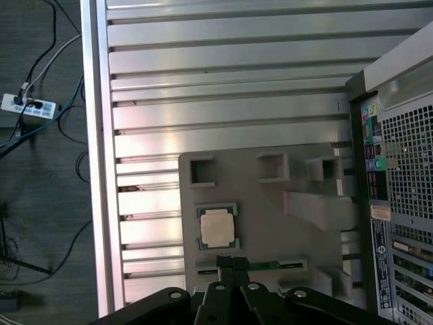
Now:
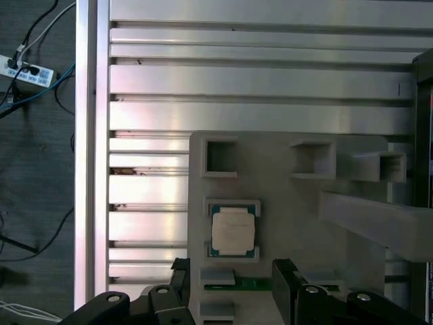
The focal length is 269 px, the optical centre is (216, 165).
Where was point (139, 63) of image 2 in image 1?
[135, 104]
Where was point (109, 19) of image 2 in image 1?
[110, 73]
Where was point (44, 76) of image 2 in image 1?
[47, 109]
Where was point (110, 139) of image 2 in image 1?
[117, 165]
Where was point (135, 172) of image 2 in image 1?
[138, 189]
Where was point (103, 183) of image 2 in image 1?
[113, 201]
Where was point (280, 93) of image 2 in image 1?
[246, 117]
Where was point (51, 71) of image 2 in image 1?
[54, 104]
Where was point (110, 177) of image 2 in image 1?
[119, 194]
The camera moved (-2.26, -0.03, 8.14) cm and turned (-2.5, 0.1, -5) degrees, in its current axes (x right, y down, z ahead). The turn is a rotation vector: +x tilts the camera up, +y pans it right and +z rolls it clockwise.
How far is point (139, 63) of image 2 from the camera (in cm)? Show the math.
Same point in image 1: (135, 104)
Lens distortion: small
Corrected for the turn = (135, 104) rotated by (2.5, -0.1, 5) degrees = (140, 85)
Parallax in y = 85 − 63 = 22 px
Pixels from centre = 85 − 165 = -80 px
Depth = (focal length × move down − pixels from centre × move ahead) ÷ parallax = (269 × (-0.03) − (-80) × 8.14) ÷ 22 = (-8.07 − (-651.2)) ÷ 22 = 643.13 ÷ 22 = 29.2 cm
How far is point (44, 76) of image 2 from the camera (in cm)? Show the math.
Same point in image 1: (47, 109)
Lens distortion: small
Corrected for the turn = (47, 109) rotated by (2.5, -0.1, 5) degrees = (51, 82)
Parallax in x = 51 − 44 = 7 px, too small to triangulate
Depth by eye ≈ 107.2 cm
